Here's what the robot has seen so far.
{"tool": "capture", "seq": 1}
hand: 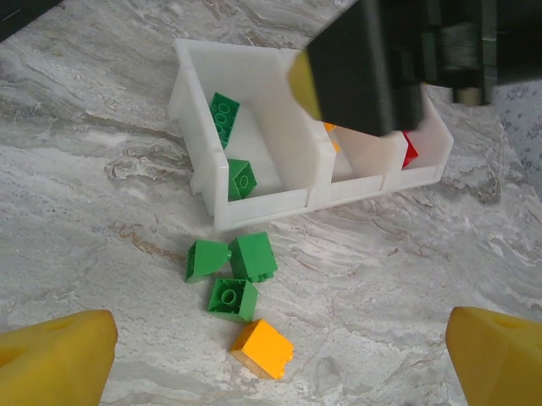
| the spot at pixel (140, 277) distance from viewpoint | 0.28 m |
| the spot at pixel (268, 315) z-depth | 0.32 m |
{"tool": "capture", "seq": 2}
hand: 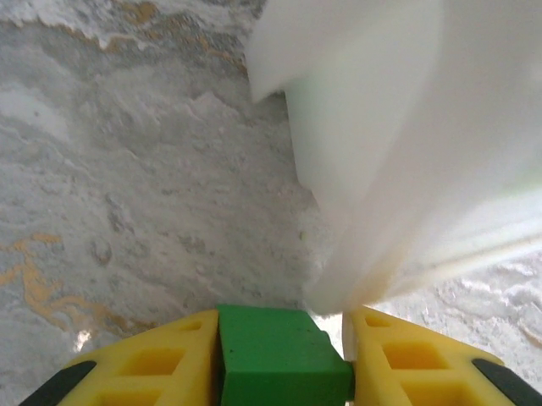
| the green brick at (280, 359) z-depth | 0.07 m |
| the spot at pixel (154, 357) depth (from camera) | 0.07 m |
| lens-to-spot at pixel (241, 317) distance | 0.09 m |
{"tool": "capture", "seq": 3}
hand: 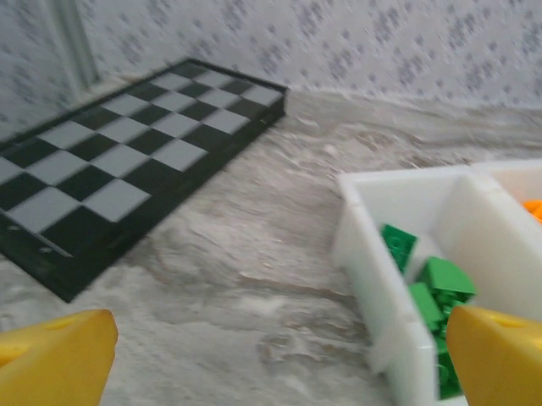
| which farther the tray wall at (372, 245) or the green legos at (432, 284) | the green legos |
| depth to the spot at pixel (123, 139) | 0.35 m |
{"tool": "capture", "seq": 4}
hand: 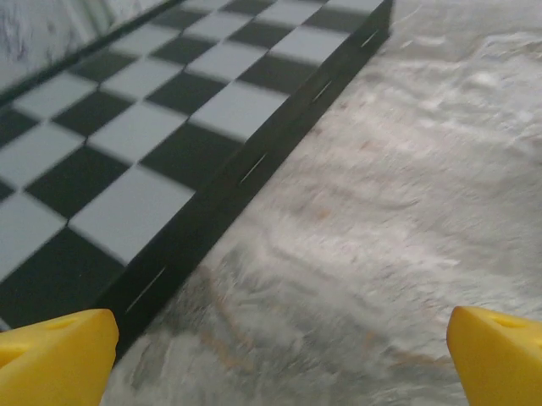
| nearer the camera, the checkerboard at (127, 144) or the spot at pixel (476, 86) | the checkerboard at (127, 144) |
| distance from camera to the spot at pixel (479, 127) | 0.21 m |
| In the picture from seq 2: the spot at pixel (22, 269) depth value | 0.08 m |
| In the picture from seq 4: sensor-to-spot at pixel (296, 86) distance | 0.19 m |
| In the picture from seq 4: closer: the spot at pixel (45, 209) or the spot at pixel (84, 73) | the spot at pixel (45, 209) |
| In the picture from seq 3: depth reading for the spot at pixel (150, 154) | 0.33 m |
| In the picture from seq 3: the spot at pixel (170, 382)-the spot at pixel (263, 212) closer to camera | the spot at pixel (170, 382) |
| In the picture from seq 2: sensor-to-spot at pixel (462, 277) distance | 0.12 m |
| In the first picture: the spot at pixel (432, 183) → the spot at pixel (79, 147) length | 0.46 m |
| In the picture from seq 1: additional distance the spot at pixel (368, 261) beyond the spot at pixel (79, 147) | 0.10 m |
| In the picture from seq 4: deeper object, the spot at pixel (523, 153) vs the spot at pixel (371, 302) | the spot at pixel (523, 153) |
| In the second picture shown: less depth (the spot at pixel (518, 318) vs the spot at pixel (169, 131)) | the spot at pixel (169, 131) |
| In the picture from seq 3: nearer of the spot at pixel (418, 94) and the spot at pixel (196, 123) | the spot at pixel (196, 123) |
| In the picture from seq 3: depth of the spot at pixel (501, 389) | 0.07 m |
